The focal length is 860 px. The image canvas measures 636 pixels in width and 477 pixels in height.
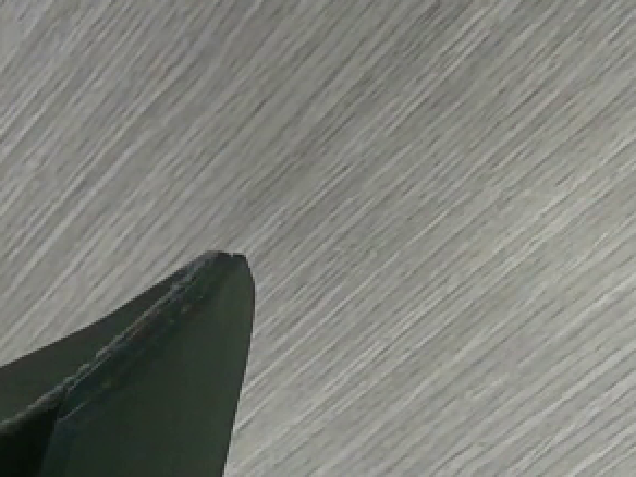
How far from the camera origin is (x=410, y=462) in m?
0.273

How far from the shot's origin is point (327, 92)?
23.1cm

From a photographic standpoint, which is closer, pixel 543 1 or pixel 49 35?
pixel 543 1

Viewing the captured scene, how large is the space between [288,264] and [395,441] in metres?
0.066

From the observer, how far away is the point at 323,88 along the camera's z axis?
0.757 feet

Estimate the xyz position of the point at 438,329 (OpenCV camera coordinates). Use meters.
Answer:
(0.035, 0.027, 0.250)

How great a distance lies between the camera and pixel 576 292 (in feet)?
0.756

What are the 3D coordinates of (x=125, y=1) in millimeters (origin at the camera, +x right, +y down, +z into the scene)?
(-52, -65, 240)

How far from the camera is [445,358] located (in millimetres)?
253

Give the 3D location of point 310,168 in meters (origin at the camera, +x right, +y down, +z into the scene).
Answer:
(-0.002, -0.020, 0.242)

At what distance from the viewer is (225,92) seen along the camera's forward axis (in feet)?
0.792

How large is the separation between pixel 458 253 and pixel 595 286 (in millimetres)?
39

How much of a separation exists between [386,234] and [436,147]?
0.031 metres

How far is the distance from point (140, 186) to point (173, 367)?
156 millimetres

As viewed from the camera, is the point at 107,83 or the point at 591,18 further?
the point at 107,83

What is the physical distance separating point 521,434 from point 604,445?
0.081ft

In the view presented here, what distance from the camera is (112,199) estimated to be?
269 millimetres

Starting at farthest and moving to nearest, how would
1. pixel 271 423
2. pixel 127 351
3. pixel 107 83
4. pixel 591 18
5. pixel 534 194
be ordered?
pixel 271 423
pixel 107 83
pixel 534 194
pixel 591 18
pixel 127 351

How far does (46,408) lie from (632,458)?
0.204 m

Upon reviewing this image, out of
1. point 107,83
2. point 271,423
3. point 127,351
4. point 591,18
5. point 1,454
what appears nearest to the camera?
point 1,454

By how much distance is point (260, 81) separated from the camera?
0.775 feet

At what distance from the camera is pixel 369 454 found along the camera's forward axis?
10.91 inches

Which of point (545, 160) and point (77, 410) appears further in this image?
point (545, 160)
